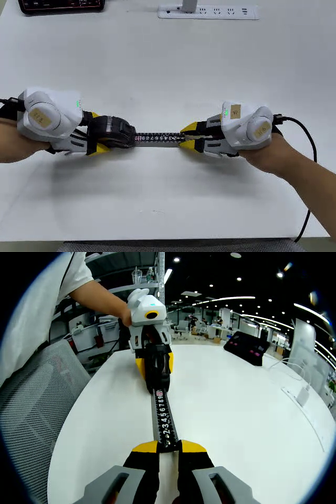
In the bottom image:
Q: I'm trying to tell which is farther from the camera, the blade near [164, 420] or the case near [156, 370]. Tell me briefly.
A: Looks like the case.
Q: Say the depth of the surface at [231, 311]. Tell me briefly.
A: 161in from the camera.
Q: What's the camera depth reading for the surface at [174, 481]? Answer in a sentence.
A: The depth is 3in.
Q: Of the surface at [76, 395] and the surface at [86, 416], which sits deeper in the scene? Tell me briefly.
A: The surface at [76, 395], I'd say.
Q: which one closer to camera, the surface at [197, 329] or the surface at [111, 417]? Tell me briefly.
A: Going with the surface at [111, 417].
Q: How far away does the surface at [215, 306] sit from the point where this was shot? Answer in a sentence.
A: It's roughly 171in from the lens.
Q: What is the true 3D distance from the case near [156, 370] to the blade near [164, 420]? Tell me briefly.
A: About 4in.
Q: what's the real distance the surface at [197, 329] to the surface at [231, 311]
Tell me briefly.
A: ~91in
